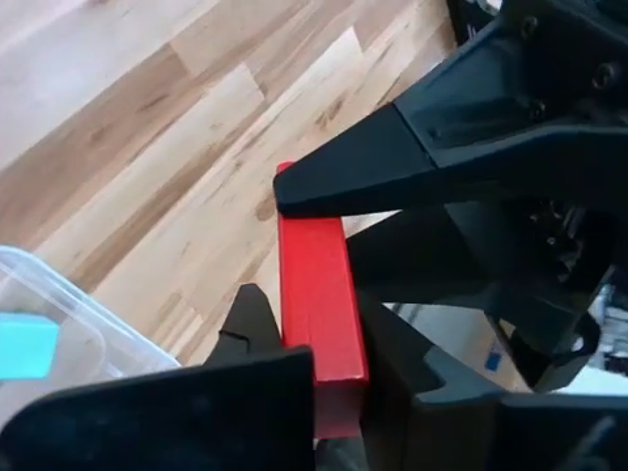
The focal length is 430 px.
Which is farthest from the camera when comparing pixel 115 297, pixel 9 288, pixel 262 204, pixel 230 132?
pixel 262 204

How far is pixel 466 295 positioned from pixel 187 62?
10.25 inches

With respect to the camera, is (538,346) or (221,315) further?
(221,315)

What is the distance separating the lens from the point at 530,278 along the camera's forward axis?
0.126 m

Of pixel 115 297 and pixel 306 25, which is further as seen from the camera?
pixel 306 25

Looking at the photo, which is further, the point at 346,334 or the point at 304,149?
the point at 304,149

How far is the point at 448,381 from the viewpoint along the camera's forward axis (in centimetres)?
7.1

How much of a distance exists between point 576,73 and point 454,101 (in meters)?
0.027

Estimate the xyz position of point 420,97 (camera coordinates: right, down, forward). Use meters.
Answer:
(0.027, -0.034, 0.106)

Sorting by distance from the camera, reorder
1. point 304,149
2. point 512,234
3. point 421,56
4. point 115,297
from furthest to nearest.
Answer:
point 421,56, point 304,149, point 115,297, point 512,234

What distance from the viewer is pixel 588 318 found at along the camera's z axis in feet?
0.500

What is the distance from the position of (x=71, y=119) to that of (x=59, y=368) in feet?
0.508

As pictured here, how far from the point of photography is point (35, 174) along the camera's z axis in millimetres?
242

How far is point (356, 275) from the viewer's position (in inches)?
5.00

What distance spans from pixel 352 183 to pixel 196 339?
27.8cm

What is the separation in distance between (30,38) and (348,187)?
23.4 cm

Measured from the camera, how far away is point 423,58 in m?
0.531

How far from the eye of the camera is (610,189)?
9.3 cm

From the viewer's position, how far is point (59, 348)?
0.262m

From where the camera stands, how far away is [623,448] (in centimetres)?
4.0

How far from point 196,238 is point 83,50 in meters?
0.144

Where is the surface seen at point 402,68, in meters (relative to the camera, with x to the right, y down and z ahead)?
(0.104, -0.196, 0.500)

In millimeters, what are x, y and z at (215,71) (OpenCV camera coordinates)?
(-75, -124, 319)
